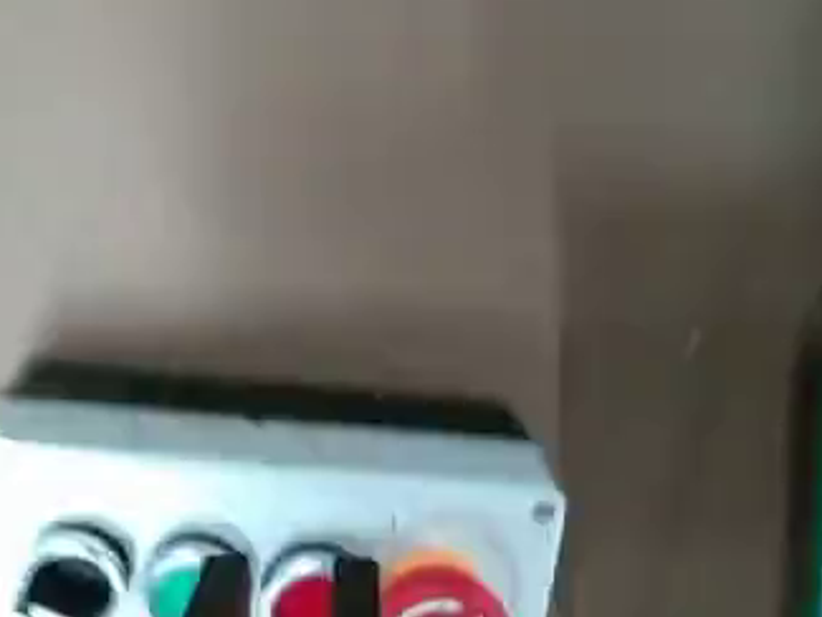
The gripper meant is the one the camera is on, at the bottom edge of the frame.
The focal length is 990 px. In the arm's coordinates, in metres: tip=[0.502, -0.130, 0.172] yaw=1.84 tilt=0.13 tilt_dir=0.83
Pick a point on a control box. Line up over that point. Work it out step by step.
Control box: at (254, 486)
Going straight down, the gripper lands at: (292, 319)
Error right in the image ≈ -0.011 m
Error up in the image ≈ -0.031 m
Image right, in the arm's axes = (cos(yaw), sin(yaw)) = (cos(1.84), sin(1.84)) = (-0.266, 0.964)
Image up, in the arm's axes = (-sin(yaw), cos(yaw)) = (-0.964, -0.266)
Move = error right × image right + error up × image up = -0.011 × (-0.266, 0.964) + (-0.031) × (-0.964, -0.266) = (0.033, -0.002) m
Target = tip + move = (0.502, -0.130) + (0.033, -0.002) = (0.535, -0.132) m
Distance to move = √(0.033² + (-0.002)²) = 0.033 m
Lined up already (within 0.02 m)? 0.033 ≥ 0.02, so no
